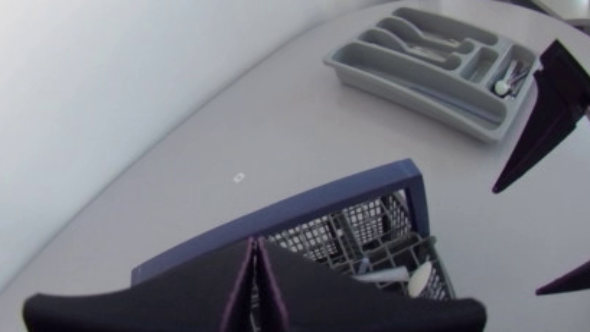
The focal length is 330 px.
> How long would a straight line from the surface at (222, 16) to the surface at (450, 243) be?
Approx. 65.5 cm
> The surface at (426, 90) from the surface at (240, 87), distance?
Approx. 41.6 cm
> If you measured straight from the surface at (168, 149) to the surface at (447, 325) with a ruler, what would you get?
Approx. 69.0 cm
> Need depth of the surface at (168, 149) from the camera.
Approx. 66.2 cm
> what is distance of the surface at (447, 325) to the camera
Approx. 4.1 cm
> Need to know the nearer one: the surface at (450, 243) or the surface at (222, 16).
The surface at (450, 243)
